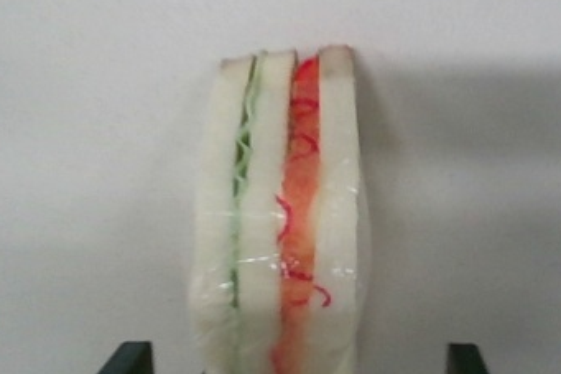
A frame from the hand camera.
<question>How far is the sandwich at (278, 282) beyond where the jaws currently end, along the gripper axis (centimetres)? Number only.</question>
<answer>1.5</answer>
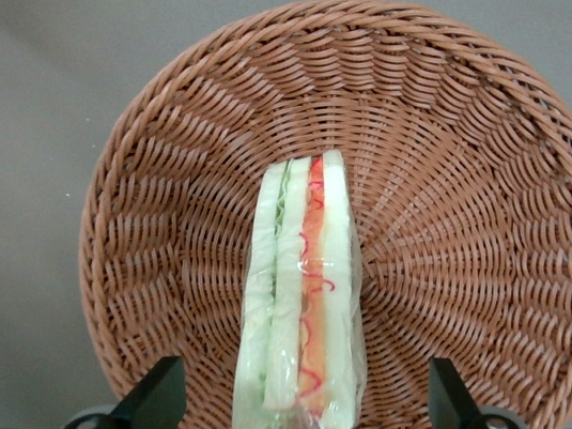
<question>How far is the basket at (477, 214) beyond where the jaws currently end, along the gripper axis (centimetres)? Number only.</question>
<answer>10.0</answer>
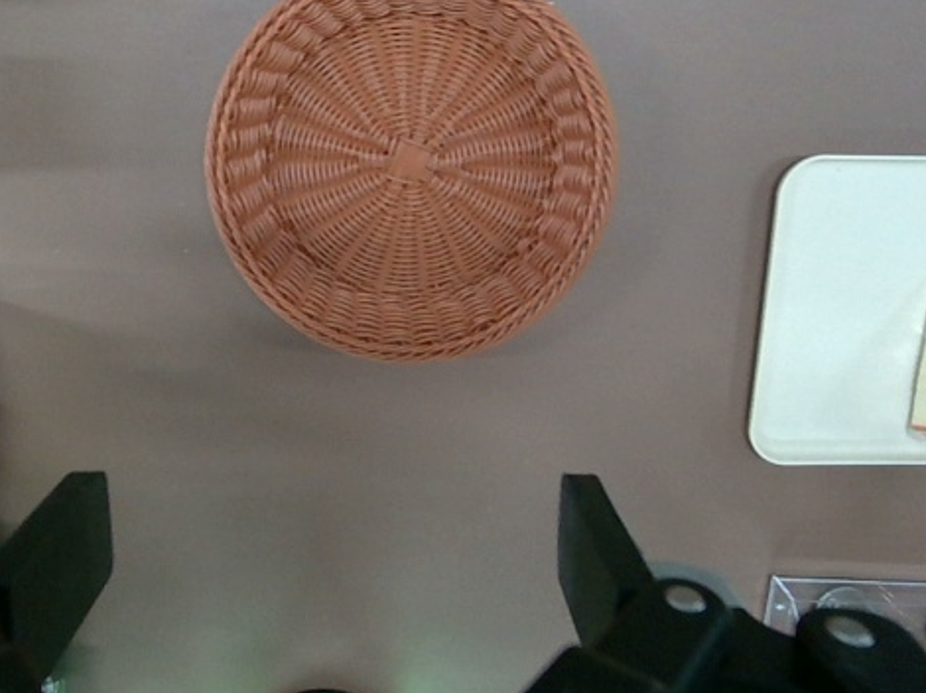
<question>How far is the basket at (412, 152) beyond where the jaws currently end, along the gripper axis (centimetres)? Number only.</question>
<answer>43.1</answer>
